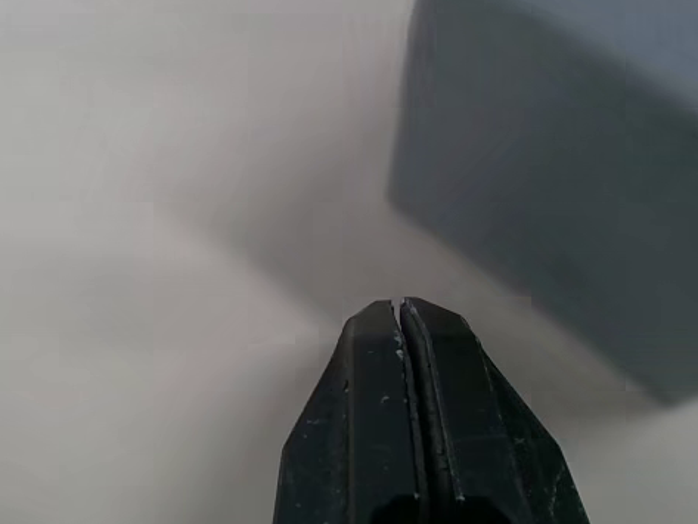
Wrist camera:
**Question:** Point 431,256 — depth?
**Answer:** The camera is 112 mm from point 431,256.

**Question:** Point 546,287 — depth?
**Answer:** The camera is 94 mm from point 546,287.

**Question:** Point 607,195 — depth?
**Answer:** The camera is 71 mm from point 607,195.

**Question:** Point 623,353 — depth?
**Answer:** The camera is 94 mm from point 623,353.

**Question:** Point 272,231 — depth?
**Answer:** The camera is 113 mm from point 272,231.

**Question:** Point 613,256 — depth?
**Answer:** The camera is 78 mm from point 613,256.

